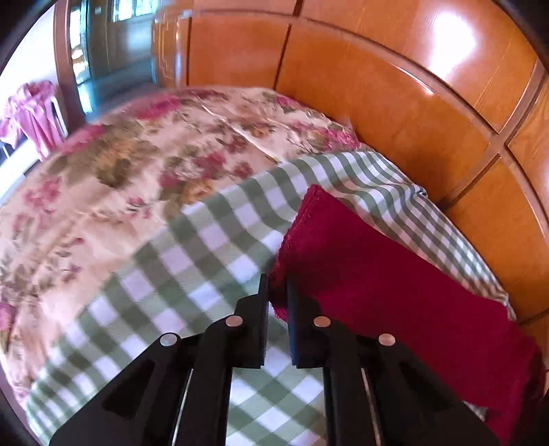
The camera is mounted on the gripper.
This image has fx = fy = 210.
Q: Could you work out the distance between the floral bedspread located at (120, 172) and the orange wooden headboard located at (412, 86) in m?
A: 0.350 meters
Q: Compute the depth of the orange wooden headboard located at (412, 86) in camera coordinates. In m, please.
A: 0.194 meters
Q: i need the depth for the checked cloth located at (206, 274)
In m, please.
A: 0.108 meters
